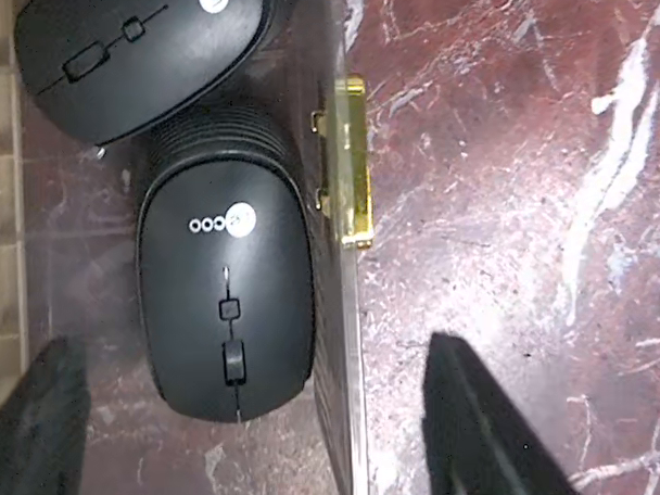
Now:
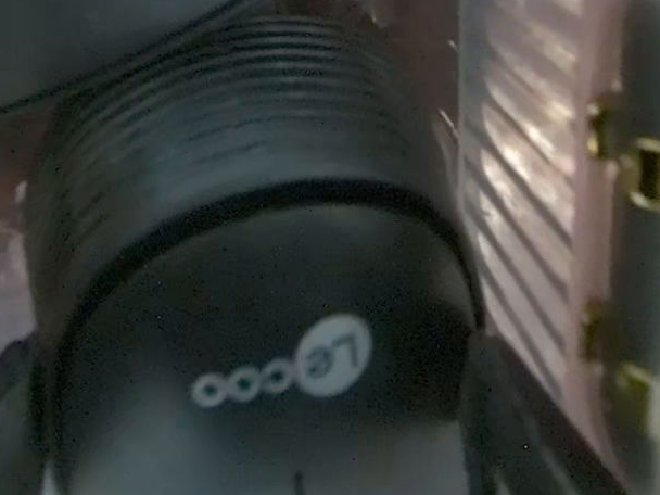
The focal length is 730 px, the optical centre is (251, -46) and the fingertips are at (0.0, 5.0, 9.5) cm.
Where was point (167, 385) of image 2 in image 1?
[180, 222]
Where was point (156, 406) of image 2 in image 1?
[175, 229]
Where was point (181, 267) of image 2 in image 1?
[184, 180]
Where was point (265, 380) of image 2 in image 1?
[215, 224]
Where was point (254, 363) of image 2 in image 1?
[211, 217]
